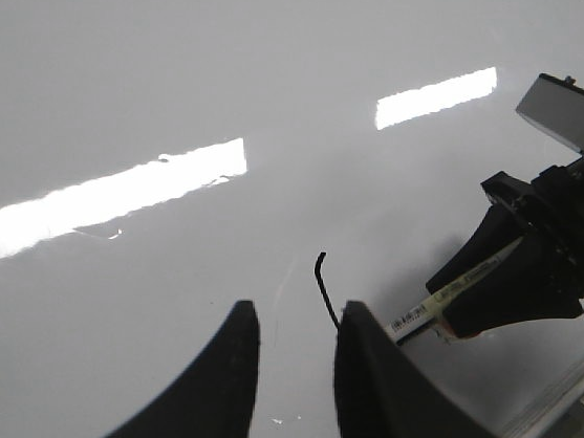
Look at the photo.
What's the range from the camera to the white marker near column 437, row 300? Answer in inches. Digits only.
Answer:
12.5
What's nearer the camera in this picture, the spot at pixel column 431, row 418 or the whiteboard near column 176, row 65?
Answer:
spot at pixel column 431, row 418
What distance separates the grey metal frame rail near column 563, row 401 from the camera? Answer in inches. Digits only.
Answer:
15.4
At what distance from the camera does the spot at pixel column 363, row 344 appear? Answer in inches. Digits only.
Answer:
4.0
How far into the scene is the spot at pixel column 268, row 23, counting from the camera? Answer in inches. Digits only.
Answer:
15.8
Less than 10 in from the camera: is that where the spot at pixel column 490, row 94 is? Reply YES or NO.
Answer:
NO.
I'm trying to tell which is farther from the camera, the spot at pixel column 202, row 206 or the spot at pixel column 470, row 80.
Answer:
spot at pixel column 470, row 80
